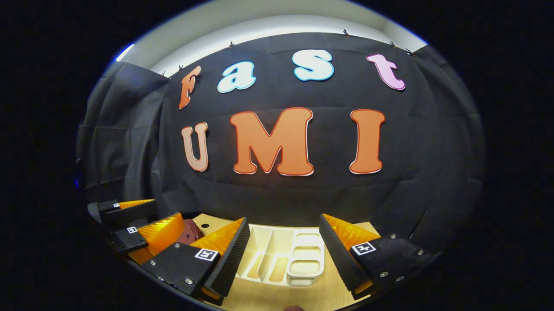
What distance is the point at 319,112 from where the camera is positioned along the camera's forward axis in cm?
53.0

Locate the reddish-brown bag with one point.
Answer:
(188, 231)

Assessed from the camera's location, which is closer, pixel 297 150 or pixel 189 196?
pixel 297 150

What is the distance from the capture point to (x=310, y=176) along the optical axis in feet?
1.939

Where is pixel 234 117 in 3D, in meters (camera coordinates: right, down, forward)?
(-0.204, -0.224, 0.613)

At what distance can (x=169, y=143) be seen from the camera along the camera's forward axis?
0.789 meters

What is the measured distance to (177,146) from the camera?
0.764 m

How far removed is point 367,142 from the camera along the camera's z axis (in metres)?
0.502

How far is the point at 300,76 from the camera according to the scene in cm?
53.4

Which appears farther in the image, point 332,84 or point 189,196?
point 189,196

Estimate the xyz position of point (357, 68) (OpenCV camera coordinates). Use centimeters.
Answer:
(39.2, -50.5, 46.0)

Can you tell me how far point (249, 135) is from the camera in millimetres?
604

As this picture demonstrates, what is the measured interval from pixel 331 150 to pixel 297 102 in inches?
10.89

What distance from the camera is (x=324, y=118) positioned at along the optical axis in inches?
20.82

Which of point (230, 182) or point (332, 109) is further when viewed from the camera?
point (230, 182)

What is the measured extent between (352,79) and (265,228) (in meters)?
0.838

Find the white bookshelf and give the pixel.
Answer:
(285, 259)

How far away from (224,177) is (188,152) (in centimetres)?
31.9

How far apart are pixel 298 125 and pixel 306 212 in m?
0.493
